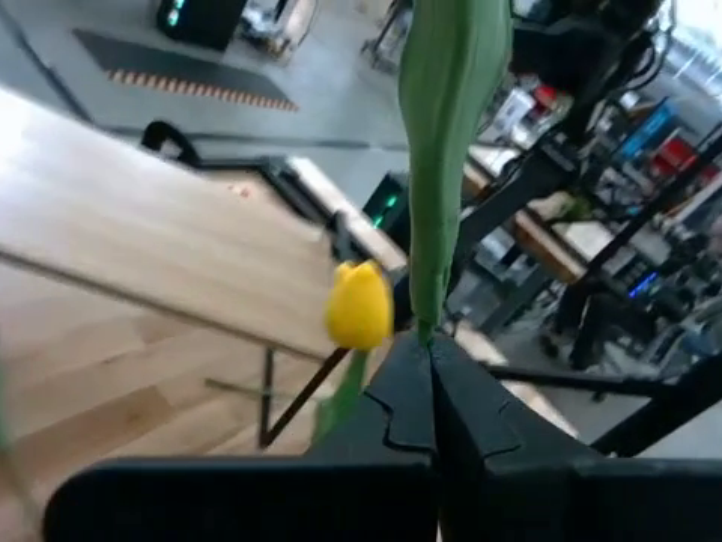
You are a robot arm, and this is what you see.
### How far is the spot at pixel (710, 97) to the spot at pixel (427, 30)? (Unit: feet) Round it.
Roughly 16ft.

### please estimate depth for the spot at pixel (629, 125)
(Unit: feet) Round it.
Roughly 10ft.

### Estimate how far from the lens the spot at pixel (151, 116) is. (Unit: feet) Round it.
Roughly 8ft.

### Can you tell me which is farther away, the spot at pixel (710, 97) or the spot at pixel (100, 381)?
The spot at pixel (710, 97).

